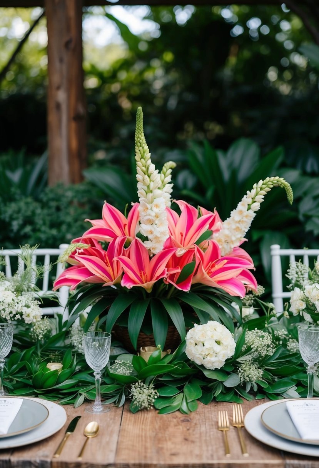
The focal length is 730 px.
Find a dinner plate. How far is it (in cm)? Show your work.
Pixel: (283, 423)
Edges: (266, 408), (318, 445)
Apparent size = sqrt((318 - 266)**2 + (445 - 408)**2) = 64 px
Physical size ~ 13.2 cm
Distance from the camera = focal length * physical size / apparent size = 730 * 13.2 / 64 = 150.6 cm
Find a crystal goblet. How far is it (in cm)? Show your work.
Pixel: (97, 362)
Edges: (96, 331), (97, 413)
Apparent size = sqrt((97 - 96)**2 + (413 - 331)**2) = 82 px
Physical size ~ 17.8 cm
Distance from the camera = focal length * physical size / apparent size = 730 * 17.8 / 82 = 158.5 cm
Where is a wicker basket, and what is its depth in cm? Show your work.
Pixel: (146, 338)
Edges: (114, 337), (180, 340)
Apparent size = sqrt((180 - 114)**2 + (340 - 337)**2) = 66 px
Physical size ~ 16.2 cm
Distance from the camera = focal length * physical size / apparent size = 730 * 16.2 / 66 = 179.2 cm
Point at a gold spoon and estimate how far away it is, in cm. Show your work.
Pixel: (89, 434)
Edges: (78, 457), (95, 421)
Apparent size = sqrt((95 - 78)**2 + (457 - 421)**2) = 40 px
Physical size ~ 8.2 cm
Distance from the camera = focal length * physical size / apparent size = 730 * 8.2 / 40 = 149.6 cm
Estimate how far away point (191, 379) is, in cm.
169.1
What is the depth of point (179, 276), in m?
1.715
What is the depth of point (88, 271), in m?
1.766
